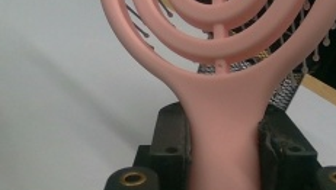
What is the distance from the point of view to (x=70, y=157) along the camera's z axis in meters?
0.231

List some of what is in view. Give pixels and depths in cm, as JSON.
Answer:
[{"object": "handle", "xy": [221, 173], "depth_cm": 7.3}]

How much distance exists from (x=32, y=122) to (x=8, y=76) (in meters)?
0.068

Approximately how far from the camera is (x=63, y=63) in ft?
1.087

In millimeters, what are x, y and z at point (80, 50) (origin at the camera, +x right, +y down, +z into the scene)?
(-95, -49, 359)

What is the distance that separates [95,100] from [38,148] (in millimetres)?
73

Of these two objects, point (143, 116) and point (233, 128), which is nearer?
point (233, 128)

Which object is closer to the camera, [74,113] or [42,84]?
[74,113]

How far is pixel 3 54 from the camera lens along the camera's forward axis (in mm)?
320

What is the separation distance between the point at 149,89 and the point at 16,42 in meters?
0.147

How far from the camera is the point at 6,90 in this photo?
0.276 m

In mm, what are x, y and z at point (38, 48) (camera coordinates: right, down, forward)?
(-134, -48, 343)

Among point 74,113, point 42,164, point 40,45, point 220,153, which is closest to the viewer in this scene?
point 220,153

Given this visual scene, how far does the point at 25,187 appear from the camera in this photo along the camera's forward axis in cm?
20.3

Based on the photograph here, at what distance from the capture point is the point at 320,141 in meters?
0.317

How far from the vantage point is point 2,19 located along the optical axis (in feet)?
1.231

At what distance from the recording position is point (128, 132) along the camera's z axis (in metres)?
0.265
